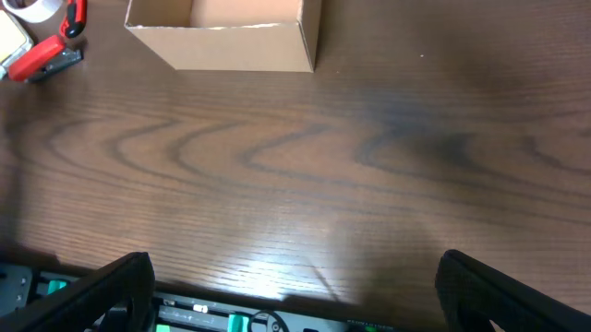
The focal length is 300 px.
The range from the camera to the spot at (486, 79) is 32cm.
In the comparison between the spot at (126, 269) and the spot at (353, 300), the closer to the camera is the spot at (126, 269).
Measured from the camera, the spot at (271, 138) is 36cm away.
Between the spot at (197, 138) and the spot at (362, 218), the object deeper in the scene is the spot at (197, 138).
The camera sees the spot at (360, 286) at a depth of 31cm.
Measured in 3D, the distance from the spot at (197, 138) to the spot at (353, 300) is 26cm.
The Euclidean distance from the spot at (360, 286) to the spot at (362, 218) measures 7cm.
